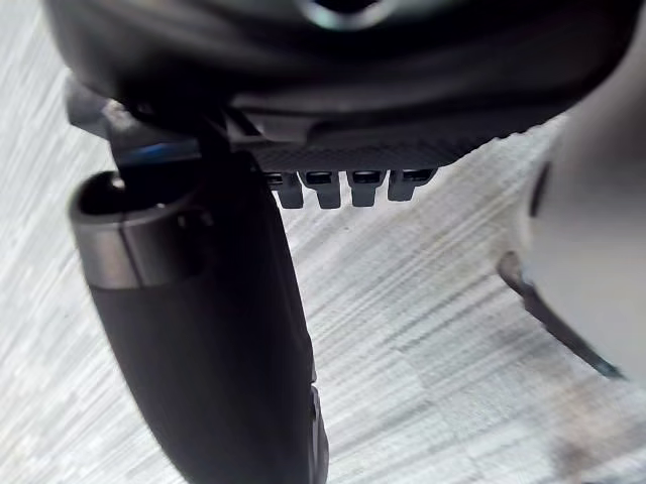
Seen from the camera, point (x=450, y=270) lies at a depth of 0.55 m.
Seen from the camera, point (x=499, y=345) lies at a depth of 0.51 m.
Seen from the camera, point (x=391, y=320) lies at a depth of 0.60 m.
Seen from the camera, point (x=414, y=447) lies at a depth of 0.56 m.
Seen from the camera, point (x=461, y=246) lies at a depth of 0.54 m.
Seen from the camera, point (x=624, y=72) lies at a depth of 0.17 m.
